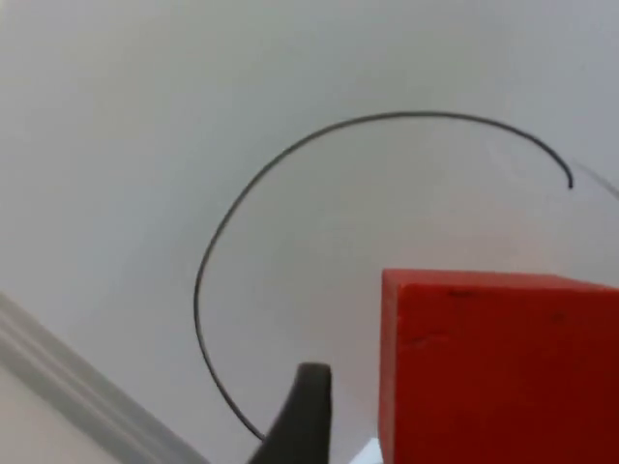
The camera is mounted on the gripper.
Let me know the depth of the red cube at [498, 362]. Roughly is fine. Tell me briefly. The depth of the red cube at [498, 362] is 0.11 meters.
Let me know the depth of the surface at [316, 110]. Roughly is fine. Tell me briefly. The depth of the surface at [316, 110] is 0.17 meters.
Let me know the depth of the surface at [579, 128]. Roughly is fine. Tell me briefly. The depth of the surface at [579, 128] is 0.17 meters.
